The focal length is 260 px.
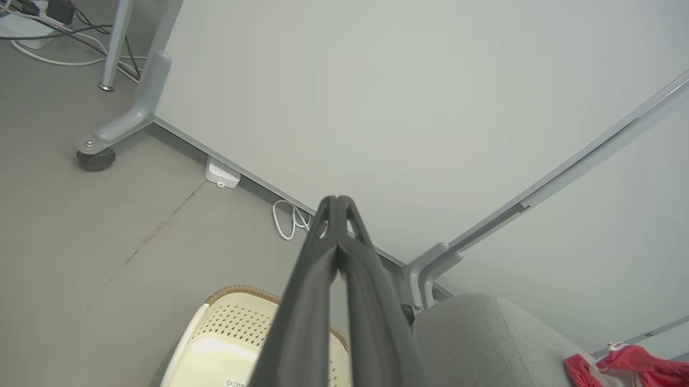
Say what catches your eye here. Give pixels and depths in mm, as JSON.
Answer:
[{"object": "basket", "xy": [226, 332], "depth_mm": 487}]

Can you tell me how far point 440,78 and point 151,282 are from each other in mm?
741

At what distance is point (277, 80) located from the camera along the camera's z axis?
61.6 centimetres

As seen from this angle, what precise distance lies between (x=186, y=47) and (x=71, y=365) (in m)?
0.622

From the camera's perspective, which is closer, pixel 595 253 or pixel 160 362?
pixel 160 362

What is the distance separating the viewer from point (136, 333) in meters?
0.424

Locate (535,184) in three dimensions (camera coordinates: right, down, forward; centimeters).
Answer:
(55.3, -0.1, 75.2)

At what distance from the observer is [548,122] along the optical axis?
2.136ft

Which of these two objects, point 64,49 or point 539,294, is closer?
point 64,49

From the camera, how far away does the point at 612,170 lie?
2.351ft

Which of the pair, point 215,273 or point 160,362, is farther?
point 215,273

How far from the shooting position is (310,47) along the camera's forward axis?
576 millimetres

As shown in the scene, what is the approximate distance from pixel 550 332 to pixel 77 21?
165.4 cm

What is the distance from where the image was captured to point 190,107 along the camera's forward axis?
657 mm

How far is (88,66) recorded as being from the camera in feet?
2.428

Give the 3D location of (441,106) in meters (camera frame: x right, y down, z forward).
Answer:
(0.235, -0.190, 0.638)

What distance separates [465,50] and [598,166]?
532mm

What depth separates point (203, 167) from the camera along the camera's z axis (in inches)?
30.02
